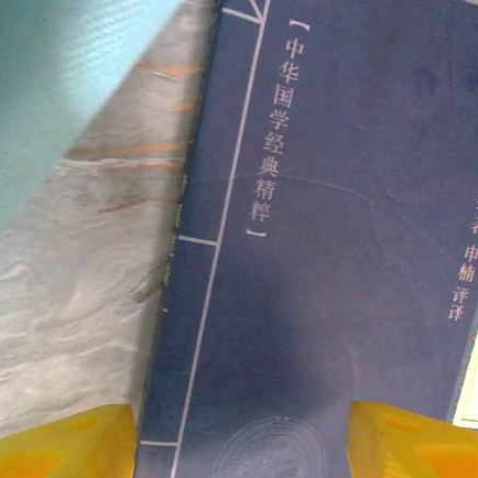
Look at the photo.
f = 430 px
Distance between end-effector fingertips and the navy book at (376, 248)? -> 6 centimeters
